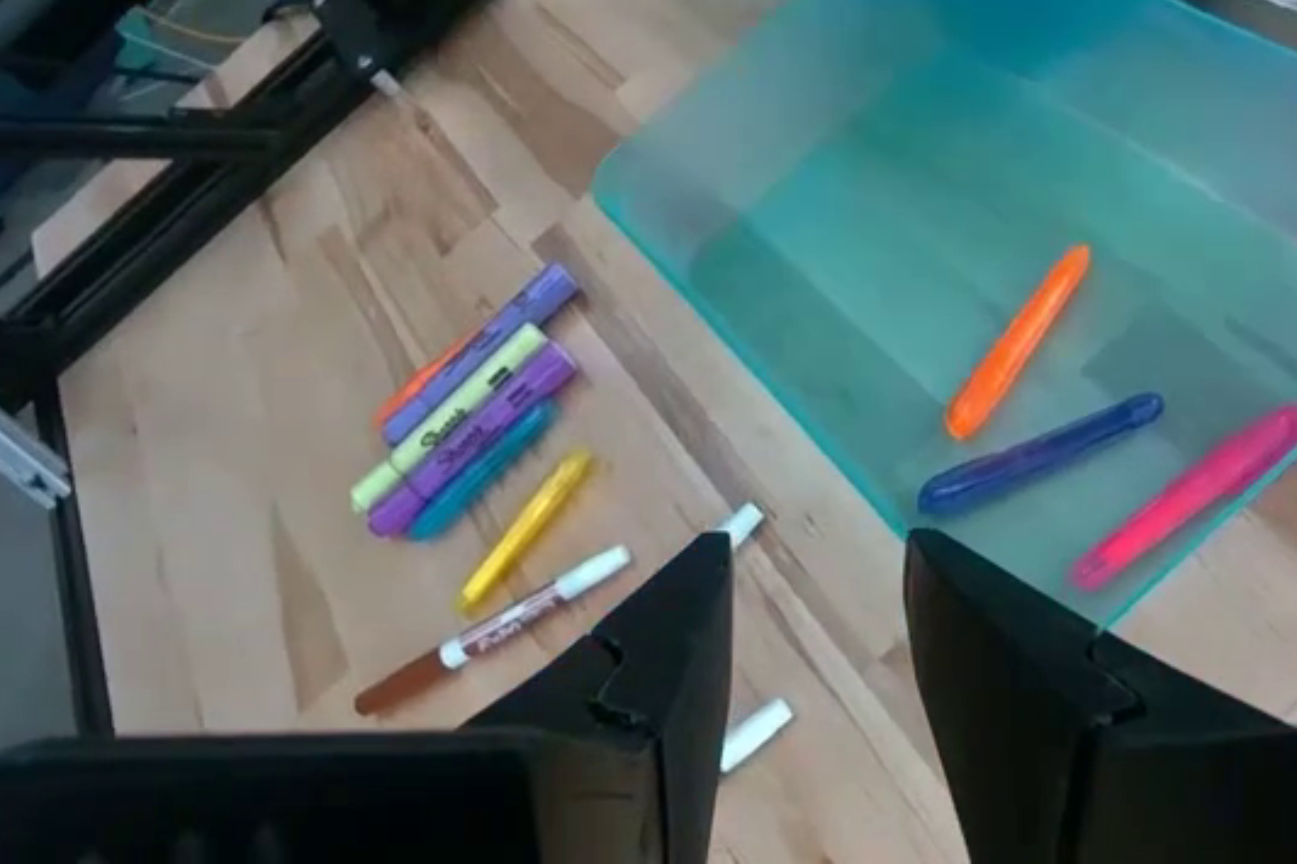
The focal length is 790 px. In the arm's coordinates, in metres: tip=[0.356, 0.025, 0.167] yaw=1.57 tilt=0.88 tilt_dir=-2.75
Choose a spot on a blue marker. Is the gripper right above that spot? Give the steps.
Blue marker: at (989, 475)
Where the gripper would land: (1013, 692)
Offset right in the image: about 0.002 m
Offset up in the image: about 0.071 m
Image right, in the arm's axes = (cos(yaw), sin(yaw)) = (cos(1.57), sin(1.57)) = (0.001, 1.000)
Image up, in the arm's axes = (-sin(yaw), cos(yaw)) = (-1.000, 0.001)
Move = offset right * image right + offset up * image up = 0.002 * (0.001, 1.000) + 0.071 * (-1.000, 0.001) = (-0.071, 0.002) m
New position = tip + move = (0.356, 0.025) + (-0.071, 0.002) = (0.285, 0.027) m
Distance to move = sqrt((-0.071)^2 + 0.002^2) = 0.071 m
Lined up (within 0.02 m)? 0.071 >= 0.02, so no
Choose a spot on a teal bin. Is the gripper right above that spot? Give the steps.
Teal bin: at (935, 132)
Where the gripper would land: (1013, 692)
Offset right in the image: about -0.002 m
Offset up in the image: about 0.235 m
Image right, in the arm's axes = (cos(yaw), sin(yaw)) = (cos(1.57), sin(1.57)) = (0.001, 1.000)
Image up, in the arm's axes = (-sin(yaw), cos(yaw)) = (-1.000, 0.001)
Move = offset right * image right + offset up * image up = -0.002 * (0.001, 1.000) + 0.235 * (-1.000, 0.001) = (-0.235, -0.002) m
New position = tip + move = (0.356, 0.025) + (-0.235, -0.002) = (0.121, 0.023) m
Distance to move = sqrt((-0.235)^2 + (-0.002)^2) = 0.235 m
Lined up (within 0.02 m)? 0.235 >= 0.02, so no
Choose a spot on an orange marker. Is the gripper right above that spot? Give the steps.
Orange marker: at (994, 376)
Where the gripper would land: (1013, 692)
Offset right in the image: about 0.009 m, ignoring height (the point only appears left of the landing spot because of the viewpoint)
Offset up in the image: about 0.108 m
Image right, in the arm's axes = (cos(yaw), sin(yaw)) = (cos(1.57), sin(1.57)) = (0.001, 1.000)
Image up, in the arm's axes = (-sin(yaw), cos(yaw)) = (-1.000, 0.001)
Move = offset right * image right + offset up * image up = 0.009 * (0.001, 1.000) + 0.108 * (-1.000, 0.001) = (-0.108, 0.009) m
New position = tip + move = (0.356, 0.025) + (-0.108, 0.009) = (0.248, 0.034) m
Distance to move = sqrt((-0.108)^2 + 0.009^2) = 0.108 m
Lined up (within 0.02 m)? 0.108 >= 0.02, so no
